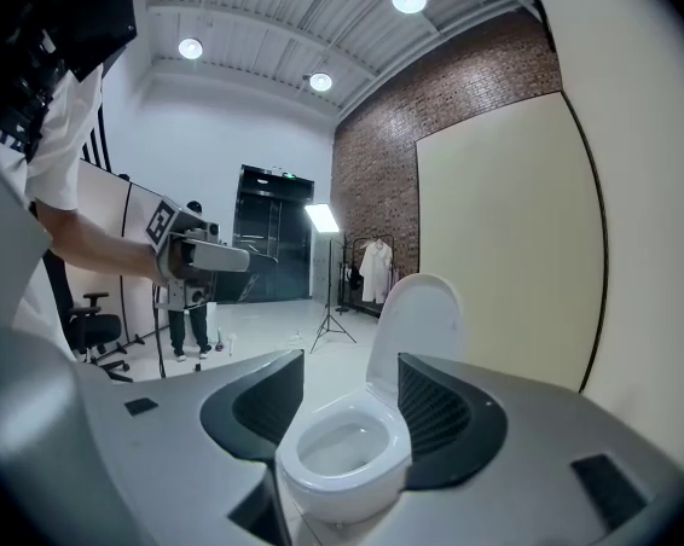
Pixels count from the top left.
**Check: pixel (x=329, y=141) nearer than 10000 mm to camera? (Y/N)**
Y

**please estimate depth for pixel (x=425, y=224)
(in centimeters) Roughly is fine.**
93 cm or so.

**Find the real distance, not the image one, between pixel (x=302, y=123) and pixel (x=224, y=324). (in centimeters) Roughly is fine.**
I'd say 523 cm.

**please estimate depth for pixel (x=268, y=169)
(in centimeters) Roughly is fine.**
I'd estimate 393 cm.

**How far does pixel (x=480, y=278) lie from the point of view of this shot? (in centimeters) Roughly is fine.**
70 cm, roughly.

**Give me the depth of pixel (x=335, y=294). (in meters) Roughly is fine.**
I'd estimate 4.08 m.

